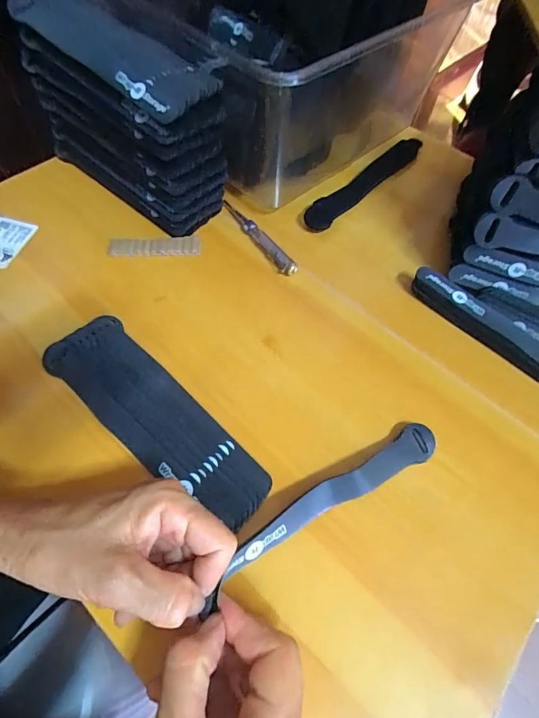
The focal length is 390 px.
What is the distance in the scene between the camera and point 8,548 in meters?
0.193

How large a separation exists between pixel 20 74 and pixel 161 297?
28.1 centimetres

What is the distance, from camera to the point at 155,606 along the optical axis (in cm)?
17.9

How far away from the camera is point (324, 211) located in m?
0.411

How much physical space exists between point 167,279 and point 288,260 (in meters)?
0.116

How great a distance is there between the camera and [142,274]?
36.7 cm

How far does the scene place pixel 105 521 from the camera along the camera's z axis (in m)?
0.195

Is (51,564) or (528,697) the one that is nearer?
(51,564)

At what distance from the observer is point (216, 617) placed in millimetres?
204

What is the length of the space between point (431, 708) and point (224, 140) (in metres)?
0.435

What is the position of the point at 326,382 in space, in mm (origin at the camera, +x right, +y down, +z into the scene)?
(47, 19, 319)

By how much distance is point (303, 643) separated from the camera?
23.3 centimetres

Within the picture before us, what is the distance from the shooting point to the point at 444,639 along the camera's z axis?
9.35 inches

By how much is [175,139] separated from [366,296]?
8.37 inches

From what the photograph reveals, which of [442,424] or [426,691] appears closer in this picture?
[426,691]

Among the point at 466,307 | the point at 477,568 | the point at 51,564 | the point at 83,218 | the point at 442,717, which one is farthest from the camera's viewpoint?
the point at 83,218

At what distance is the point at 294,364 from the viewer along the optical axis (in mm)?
326

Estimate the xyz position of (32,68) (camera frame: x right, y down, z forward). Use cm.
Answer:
(-23.2, -28.3, 38.1)

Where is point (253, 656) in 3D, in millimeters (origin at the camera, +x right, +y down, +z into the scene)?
(-8, 145, 190)

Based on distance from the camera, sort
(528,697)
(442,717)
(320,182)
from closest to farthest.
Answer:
1. (442,717)
2. (320,182)
3. (528,697)

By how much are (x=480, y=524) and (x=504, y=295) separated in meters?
0.205

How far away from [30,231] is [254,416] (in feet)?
0.976
